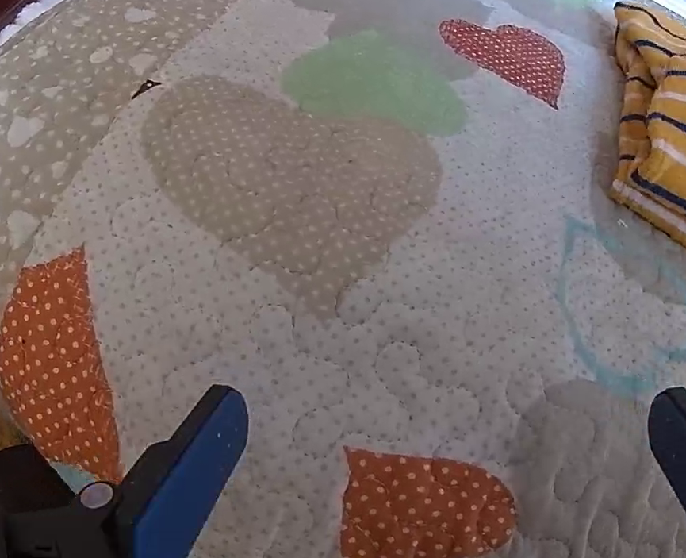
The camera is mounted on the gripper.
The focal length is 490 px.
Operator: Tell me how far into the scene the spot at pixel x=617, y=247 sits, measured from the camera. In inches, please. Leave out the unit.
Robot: 8.2
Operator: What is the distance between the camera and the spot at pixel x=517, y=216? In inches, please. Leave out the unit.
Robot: 8.1
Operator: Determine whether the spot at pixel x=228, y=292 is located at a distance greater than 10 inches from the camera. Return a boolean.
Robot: false
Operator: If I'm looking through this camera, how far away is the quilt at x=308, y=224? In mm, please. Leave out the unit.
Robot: 176
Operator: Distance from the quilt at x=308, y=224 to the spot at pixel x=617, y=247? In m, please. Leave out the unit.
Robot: 0.148
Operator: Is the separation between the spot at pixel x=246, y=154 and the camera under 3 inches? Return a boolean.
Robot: false
